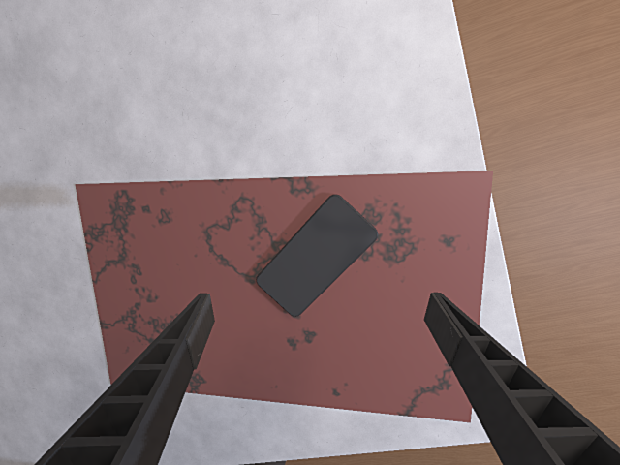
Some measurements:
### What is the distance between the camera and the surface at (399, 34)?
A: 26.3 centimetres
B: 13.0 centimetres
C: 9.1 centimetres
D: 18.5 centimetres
A

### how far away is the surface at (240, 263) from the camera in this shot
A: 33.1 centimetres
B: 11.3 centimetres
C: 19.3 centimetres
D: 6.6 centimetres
A

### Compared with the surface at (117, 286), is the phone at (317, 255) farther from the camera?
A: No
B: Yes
A

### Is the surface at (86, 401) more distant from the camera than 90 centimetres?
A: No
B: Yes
A

